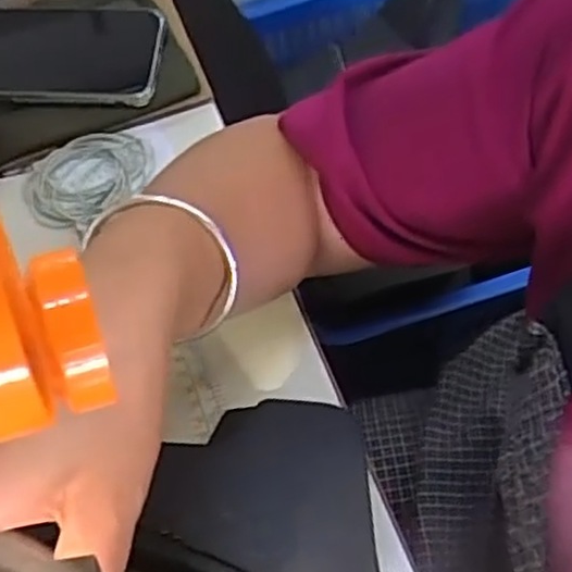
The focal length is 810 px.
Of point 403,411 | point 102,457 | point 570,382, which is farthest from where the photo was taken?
point 403,411

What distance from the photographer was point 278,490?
359 millimetres

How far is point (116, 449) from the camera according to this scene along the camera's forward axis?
23.8 centimetres

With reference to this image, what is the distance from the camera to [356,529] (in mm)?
350

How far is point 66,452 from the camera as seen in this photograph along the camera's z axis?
22.8 centimetres

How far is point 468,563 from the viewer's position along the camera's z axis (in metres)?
0.555

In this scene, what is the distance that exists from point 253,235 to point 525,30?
0.490 ft

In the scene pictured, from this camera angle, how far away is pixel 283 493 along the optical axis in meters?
0.359

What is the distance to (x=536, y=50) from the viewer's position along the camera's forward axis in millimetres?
320

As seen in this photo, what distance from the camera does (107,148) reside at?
553 mm

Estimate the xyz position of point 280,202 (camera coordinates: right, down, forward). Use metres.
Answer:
(-0.003, -0.040, 0.393)

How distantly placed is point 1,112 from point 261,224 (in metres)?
0.268

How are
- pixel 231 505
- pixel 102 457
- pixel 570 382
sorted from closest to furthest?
pixel 102 457, pixel 570 382, pixel 231 505

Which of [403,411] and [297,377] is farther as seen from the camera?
[403,411]

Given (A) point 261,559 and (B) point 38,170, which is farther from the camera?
(B) point 38,170

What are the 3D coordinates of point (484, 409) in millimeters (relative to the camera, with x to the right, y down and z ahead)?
(147, 92, 596)

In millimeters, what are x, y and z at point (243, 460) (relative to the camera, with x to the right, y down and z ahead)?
(-19, 79, 366)

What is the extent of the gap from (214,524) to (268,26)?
2.206ft

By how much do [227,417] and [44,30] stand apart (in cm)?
32.8

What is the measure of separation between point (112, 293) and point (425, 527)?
38.4cm

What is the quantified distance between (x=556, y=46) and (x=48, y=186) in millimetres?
352

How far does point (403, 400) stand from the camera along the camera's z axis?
25.05 inches

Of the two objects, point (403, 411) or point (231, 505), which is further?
point (403, 411)
